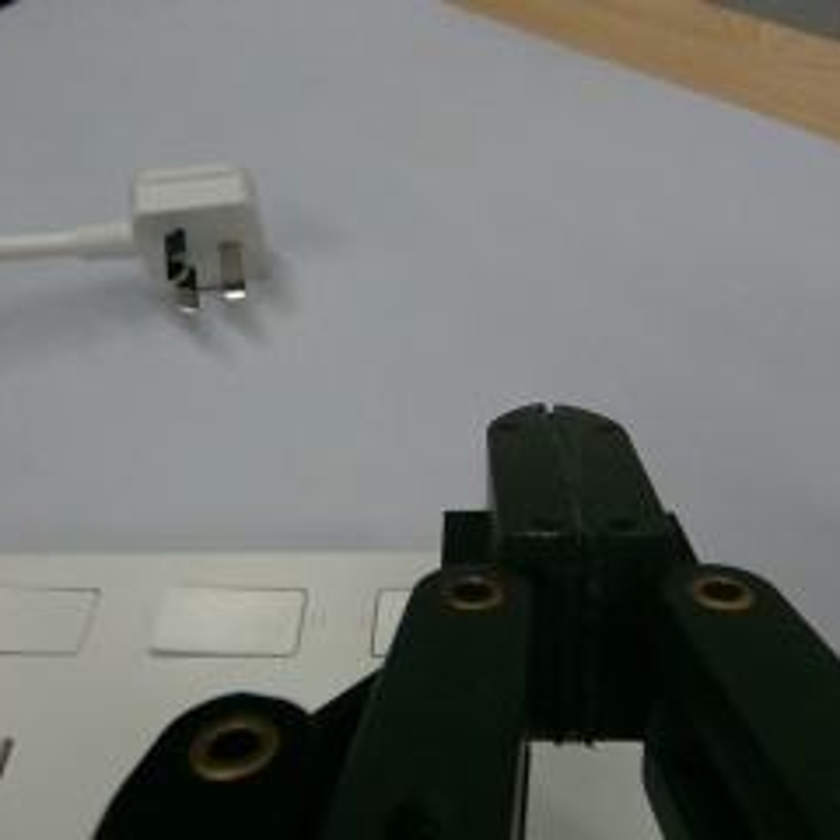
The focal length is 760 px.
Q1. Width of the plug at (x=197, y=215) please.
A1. 3.4 centimeters

